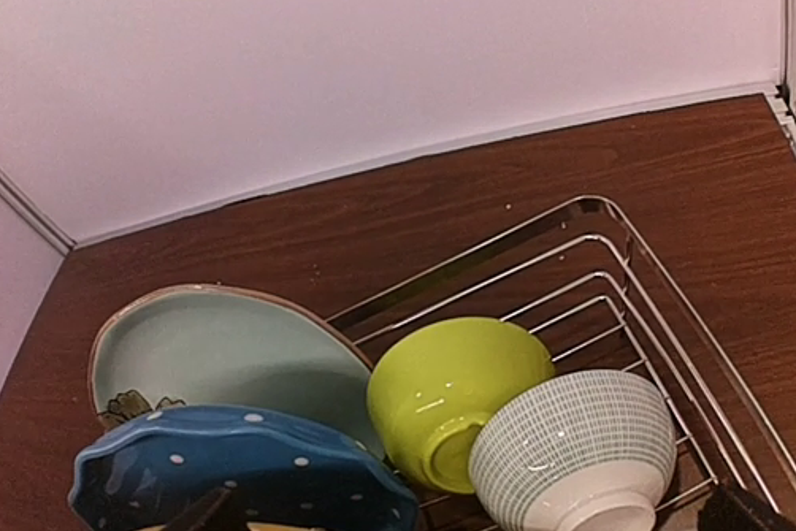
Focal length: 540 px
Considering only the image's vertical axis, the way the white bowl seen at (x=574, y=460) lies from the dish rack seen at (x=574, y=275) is down.
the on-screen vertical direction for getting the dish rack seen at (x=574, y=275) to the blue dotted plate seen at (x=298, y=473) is down
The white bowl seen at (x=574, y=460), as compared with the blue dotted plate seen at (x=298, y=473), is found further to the right in the image.
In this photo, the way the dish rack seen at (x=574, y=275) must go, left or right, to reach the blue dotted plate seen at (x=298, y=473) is left.
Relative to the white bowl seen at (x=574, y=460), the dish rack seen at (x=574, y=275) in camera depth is farther.
